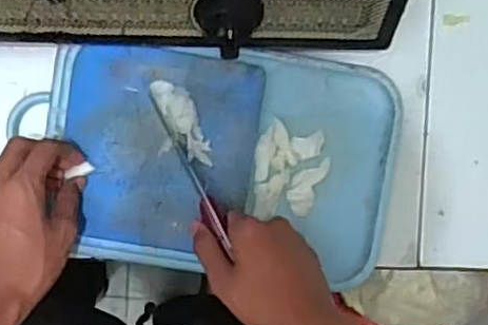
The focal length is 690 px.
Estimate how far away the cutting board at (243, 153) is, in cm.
61.3
